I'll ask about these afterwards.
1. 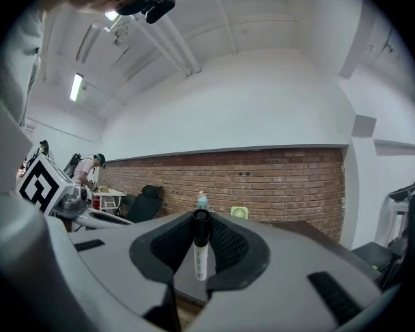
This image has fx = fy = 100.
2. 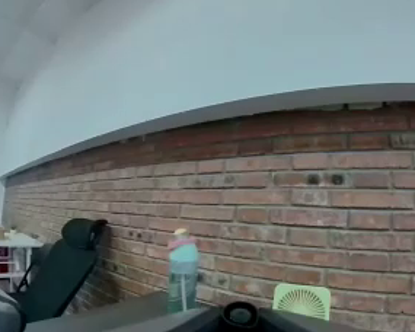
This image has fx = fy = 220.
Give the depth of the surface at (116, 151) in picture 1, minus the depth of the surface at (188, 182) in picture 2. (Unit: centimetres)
102.1 centimeters
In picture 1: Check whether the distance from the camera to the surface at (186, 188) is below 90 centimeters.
no
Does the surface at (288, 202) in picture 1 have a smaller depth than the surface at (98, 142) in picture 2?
yes
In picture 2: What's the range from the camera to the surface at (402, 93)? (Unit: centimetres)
45.3 centimeters
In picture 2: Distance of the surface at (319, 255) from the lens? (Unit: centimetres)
54.1 centimeters
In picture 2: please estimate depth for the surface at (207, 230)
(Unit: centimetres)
77.4 centimeters
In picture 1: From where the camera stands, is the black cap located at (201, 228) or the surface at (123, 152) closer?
the black cap located at (201, 228)
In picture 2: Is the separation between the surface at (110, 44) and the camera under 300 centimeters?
yes
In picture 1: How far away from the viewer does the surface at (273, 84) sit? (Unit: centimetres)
85.5 centimeters
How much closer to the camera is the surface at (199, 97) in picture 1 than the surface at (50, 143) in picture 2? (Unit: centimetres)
38.5 centimeters
